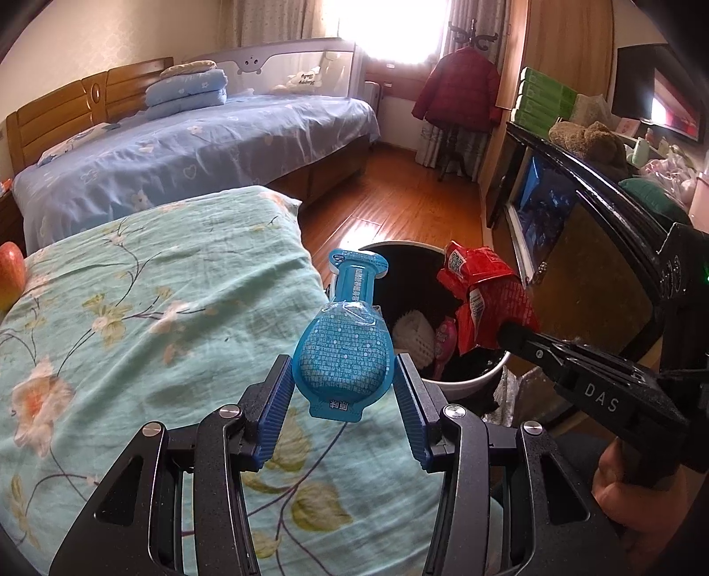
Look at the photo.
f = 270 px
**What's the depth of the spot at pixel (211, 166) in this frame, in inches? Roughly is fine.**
About 23in.

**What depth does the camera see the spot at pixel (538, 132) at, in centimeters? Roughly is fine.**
Close to 92cm.

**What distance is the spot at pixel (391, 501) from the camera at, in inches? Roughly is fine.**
The camera is 5in from the spot at pixel (391, 501).

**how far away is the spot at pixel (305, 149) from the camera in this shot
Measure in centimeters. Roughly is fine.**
Somewhere near 93cm.

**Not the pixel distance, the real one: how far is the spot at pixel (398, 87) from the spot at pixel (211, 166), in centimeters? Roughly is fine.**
Roughly 218cm.

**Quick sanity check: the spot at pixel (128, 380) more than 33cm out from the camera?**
No.

